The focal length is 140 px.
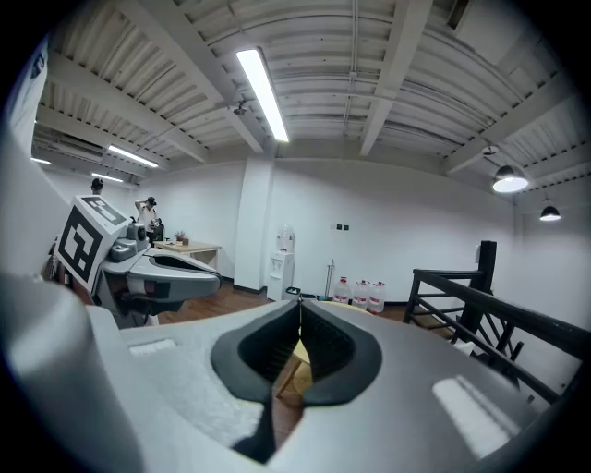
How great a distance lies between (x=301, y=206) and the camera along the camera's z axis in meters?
2.382

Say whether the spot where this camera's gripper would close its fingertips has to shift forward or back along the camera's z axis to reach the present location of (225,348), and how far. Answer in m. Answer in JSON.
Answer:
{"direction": "back", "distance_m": 0.052}

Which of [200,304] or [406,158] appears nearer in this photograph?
[200,304]

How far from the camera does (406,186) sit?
2058 millimetres

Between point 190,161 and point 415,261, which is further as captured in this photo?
point 190,161

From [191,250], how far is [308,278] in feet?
6.635

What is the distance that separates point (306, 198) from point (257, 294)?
189.9cm

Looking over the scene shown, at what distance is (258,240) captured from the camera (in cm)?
228.2

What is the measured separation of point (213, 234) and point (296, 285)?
1.994m

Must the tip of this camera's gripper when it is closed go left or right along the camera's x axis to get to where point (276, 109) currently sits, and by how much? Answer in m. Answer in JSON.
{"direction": "left", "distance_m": 0.210}

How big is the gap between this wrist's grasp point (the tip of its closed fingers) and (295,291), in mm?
2125

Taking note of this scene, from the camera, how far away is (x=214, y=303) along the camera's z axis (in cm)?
175.7

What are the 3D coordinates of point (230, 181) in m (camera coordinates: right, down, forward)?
(-1.410, -1.052, 2.613)

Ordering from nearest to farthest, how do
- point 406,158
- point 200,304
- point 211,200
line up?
point 200,304 → point 406,158 → point 211,200

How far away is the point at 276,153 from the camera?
2.412m

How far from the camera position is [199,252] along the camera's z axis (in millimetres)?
2744

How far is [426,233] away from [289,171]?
275.3cm

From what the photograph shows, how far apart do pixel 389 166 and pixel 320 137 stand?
1336 mm

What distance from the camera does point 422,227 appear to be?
2.014 metres

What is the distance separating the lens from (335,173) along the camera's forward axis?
2287 millimetres

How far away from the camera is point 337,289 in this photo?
2099 mm

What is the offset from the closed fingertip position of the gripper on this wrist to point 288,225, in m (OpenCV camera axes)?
(-0.151, -0.156, 2.061)

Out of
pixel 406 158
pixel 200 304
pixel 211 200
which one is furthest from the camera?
pixel 211 200

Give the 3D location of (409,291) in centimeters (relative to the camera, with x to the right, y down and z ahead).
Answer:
(201.6, 107.6, 202.8)

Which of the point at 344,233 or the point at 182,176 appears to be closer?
the point at 344,233

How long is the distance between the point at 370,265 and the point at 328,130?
7.814 ft

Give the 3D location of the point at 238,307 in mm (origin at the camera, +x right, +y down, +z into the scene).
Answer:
(-882, 1101, 1812)
